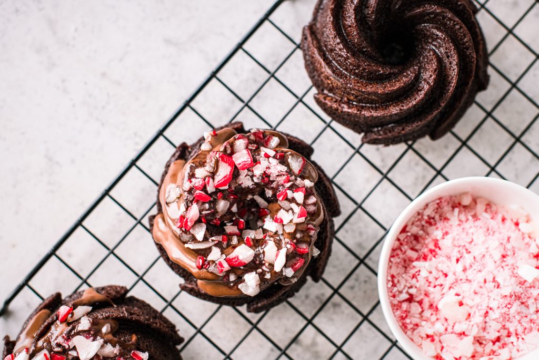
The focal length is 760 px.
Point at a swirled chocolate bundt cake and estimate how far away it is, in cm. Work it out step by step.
Location: (245, 216)
Edge pixels: (166, 164), (324, 266)
Size in pixels = √((324 - 166)² + (266 - 164)²) = 188 px
Real size ≈ 9.5 cm
Depth = focal length × real size / size in pixels = 760 × 9.5 / 188 = 38.4 cm
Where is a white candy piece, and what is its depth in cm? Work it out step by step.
Location: (453, 309)
Edge pixels: (440, 301), (467, 317)
Size in pixels = √((467 - 440)² + (317 - 301)²) = 31 px
Real size ≈ 1.7 cm
Depth = focal length × real size / size in pixels = 760 × 1.7 / 31 = 41.7 cm
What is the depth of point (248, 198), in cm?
39.3
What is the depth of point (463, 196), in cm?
41.2
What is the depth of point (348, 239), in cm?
47.3
